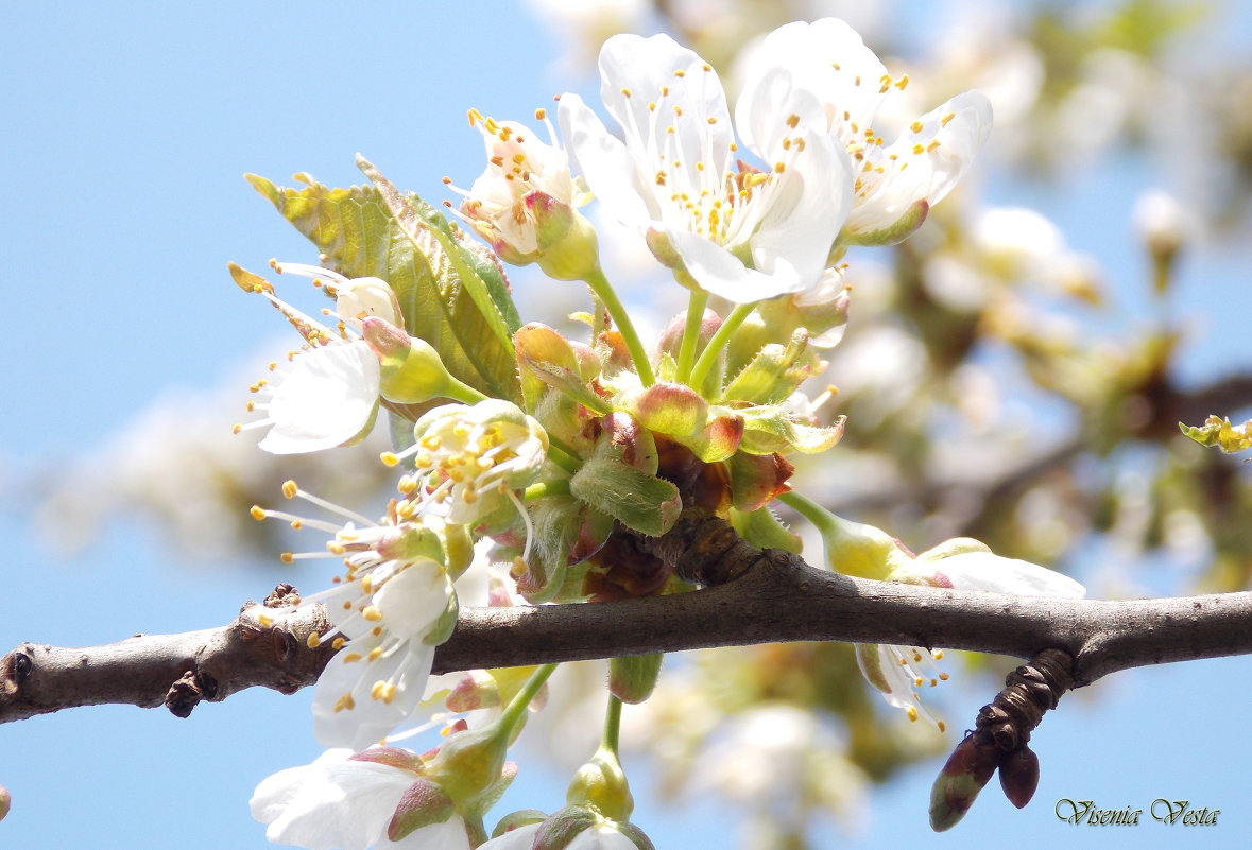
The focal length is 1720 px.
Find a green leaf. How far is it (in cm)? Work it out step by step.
Position in the image: (411, 274)
Opposite edges: (251, 174), (518, 389)
Size in the image = √((518 − 251)² + (389 − 174)²) = 343 px
True size ≈ 2.7 cm
Distance = focal length × true size ÷ size in the image = 1720 × 2.7 ÷ 343 = 13.5 cm
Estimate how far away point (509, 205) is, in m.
0.132
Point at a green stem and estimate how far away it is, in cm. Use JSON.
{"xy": [622, 325], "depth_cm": 13.3}
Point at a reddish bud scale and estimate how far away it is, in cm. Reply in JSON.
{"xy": [960, 782], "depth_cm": 11.8}
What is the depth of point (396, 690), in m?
0.119
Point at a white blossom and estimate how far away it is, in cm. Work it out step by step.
Position in the image: (704, 171)
Opposite edges: (601, 88), (826, 253)
Size in the image = √((826 − 601)² + (253 − 88)²) = 279 px
True size ≈ 2.1 cm
Distance = focal length × true size ÷ size in the image = 1720 × 2.1 ÷ 279 = 12.9 cm
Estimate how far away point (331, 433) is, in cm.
12.5
